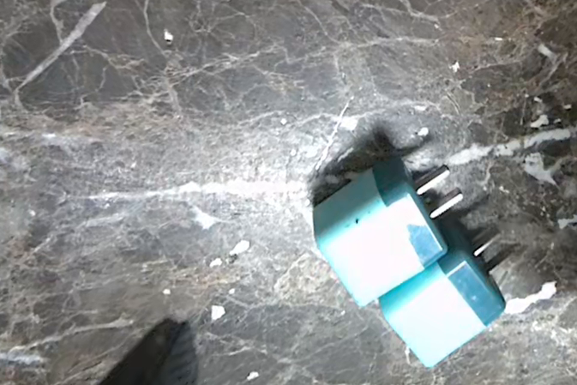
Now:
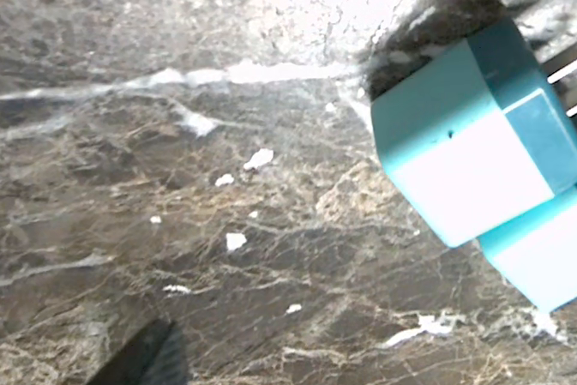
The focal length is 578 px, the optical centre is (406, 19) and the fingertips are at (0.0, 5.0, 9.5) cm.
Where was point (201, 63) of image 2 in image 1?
[212, 179]
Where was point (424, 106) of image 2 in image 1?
[342, 204]
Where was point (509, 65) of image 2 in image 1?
[393, 179]
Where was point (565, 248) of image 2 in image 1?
[438, 314]
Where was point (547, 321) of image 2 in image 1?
out of view
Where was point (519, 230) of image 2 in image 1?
[404, 296]
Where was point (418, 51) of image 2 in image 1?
[343, 175]
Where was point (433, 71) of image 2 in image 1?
[350, 186]
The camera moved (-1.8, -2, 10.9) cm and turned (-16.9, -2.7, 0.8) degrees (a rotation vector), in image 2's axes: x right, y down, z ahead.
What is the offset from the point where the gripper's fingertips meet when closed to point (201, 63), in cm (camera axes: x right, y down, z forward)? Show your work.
In image 1: (212, 179)
Lens distortion: small, but non-square pixels can throw off triangulation
Depth by eye ≈ 14.4 cm
Right of the camera = (x − centre x) × depth / focal length = (201 − 406) × 14.4 / 578 = -5.1 cm
Down from the camera = (y − centre y) × depth / focal length = (63 − 19) × 14.4 / 578 = 1.1 cm
Offset = (right, down, depth) − fingertips = (-5.1, 1.1, 14.4) − (0.0, 5.0, 9.5) = (-5.1, -3.9, 4.9) cm
Would the fingertips close on that exact spot? no
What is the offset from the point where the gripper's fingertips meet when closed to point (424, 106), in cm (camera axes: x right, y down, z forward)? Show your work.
In image 1: (342, 204)
Lens distortion: small, but non-square pixels can throw off triangulation
Depth by eye ≈ 14.0 cm
Right of the camera = (x − centre x) × depth / focal length = (424 − 406) × 14.0 / 578 = 0.4 cm
Down from the camera = (y − centre y) × depth / focal length = (106 − 19) × 14.0 / 578 = 2.1 cm
Offset = (right, down, depth) − fingertips = (0.4, 2.1, 14.0) − (0.0, 5.0, 9.5) = (0.4, -2.9, 4.5) cm
Would the fingertips close on that exact spot? no
